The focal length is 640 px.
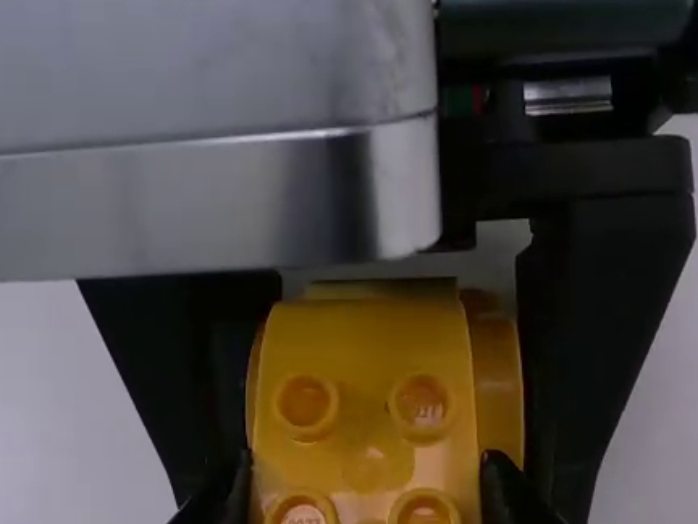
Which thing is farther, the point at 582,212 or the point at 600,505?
the point at 600,505

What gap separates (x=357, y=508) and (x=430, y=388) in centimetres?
2.1

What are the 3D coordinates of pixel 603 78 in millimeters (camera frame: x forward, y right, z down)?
(96, 39, -28)

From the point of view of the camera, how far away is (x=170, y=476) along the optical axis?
0.117 m

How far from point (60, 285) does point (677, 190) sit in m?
0.162

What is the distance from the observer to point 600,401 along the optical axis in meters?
0.101

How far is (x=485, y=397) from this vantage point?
104mm

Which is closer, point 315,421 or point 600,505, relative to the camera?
point 315,421

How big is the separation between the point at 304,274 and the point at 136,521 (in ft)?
0.228

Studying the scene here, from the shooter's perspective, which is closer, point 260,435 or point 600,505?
point 260,435

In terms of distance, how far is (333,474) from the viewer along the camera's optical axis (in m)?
0.087

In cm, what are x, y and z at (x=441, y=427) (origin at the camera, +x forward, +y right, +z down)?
(8.5, 1.3, 2.2)

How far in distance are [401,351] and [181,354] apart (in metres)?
0.039

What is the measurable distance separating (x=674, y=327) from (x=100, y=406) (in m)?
0.144

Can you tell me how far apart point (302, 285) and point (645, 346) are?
3.33 inches

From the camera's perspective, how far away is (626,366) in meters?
0.098

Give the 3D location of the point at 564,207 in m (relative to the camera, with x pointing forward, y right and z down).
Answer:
(0.093, 0.032, -0.008)

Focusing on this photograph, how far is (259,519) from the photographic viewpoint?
0.086 m

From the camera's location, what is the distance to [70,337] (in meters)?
0.175

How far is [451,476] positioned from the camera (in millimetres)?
84

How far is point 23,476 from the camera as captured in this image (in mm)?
157
